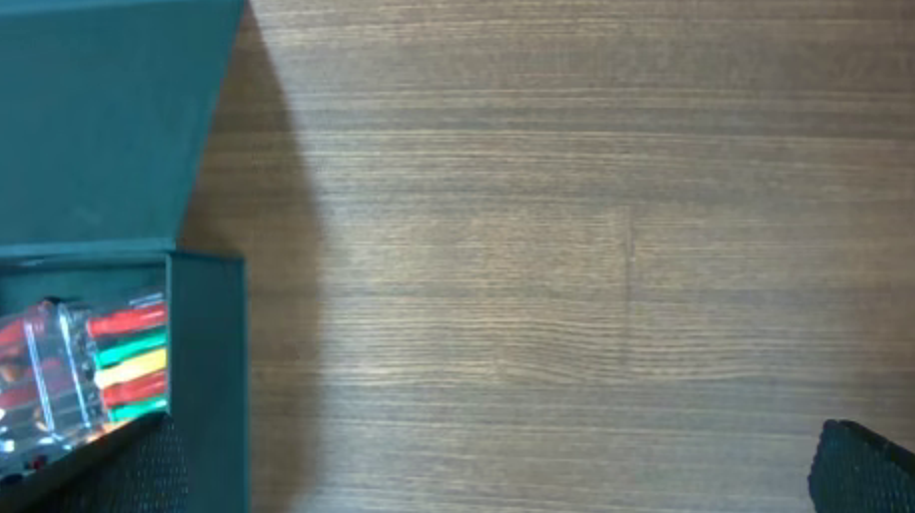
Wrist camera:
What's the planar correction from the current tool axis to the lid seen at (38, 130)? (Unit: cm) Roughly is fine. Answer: 26 cm to the left; 4 cm down
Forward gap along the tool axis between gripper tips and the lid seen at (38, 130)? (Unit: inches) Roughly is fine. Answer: roughly 11 in
